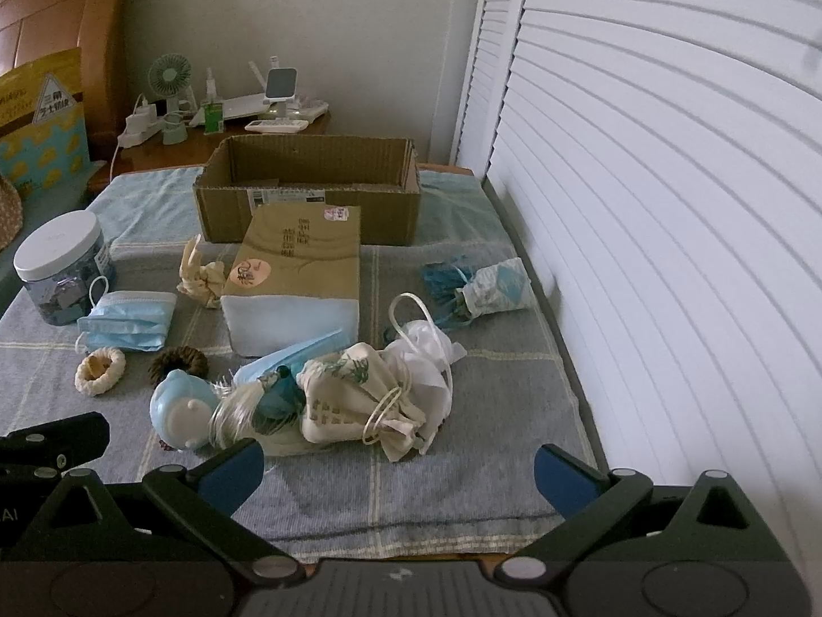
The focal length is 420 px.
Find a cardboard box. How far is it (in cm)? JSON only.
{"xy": [290, 289], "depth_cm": 27.0}
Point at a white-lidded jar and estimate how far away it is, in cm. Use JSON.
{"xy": [61, 259], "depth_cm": 27.1}
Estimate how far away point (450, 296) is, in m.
0.36
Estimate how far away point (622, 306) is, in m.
0.27
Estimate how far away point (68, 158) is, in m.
0.67
